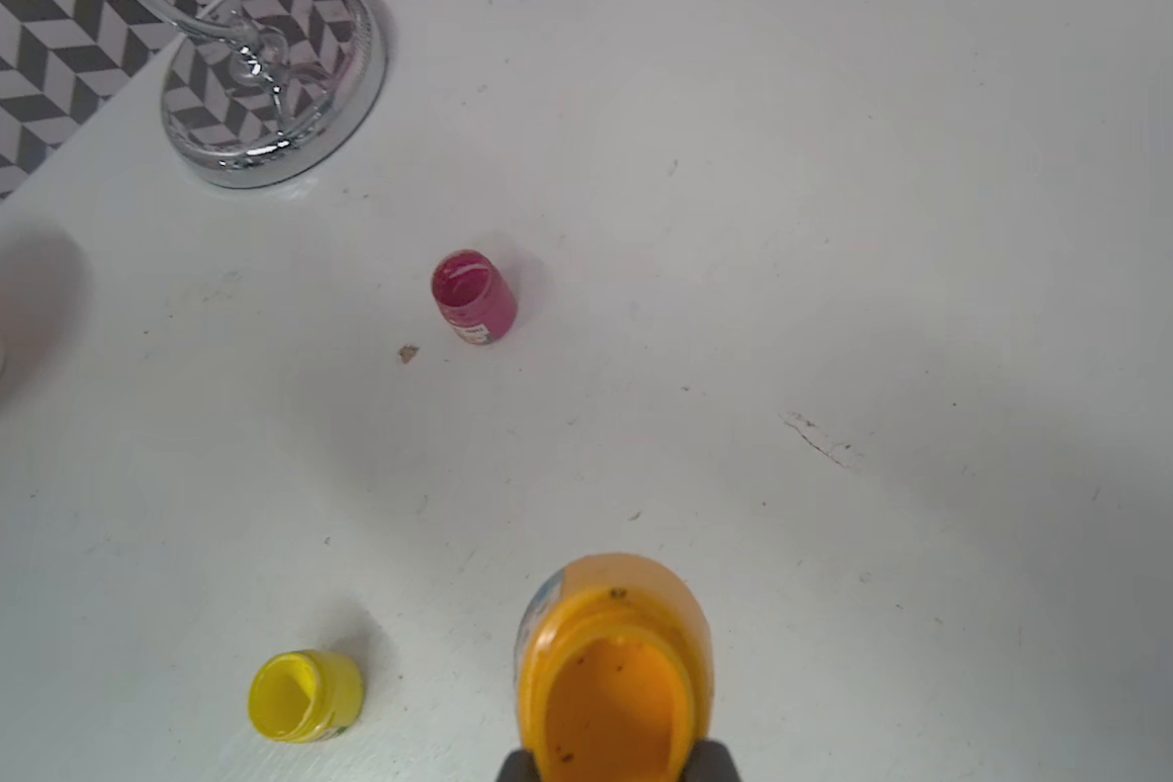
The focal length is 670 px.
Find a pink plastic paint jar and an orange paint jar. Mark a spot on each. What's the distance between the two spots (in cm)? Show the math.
Pink plastic paint jar: at (467, 284), depth ~ 32.8 cm
Orange paint jar: at (616, 646), depth ~ 9.5 cm
Offset in the image plane ~ 10.1 cm
Depth offset = 32.8 - 9.5 = 23.3 cm
Total distance = sqrt(offset in the image plane**2 + depth offset**2) = sqrt(10.1**2 + 23.3**2) = 25.4 cm
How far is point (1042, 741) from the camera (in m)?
0.237
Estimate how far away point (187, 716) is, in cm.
29.9
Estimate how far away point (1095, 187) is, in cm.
31.1
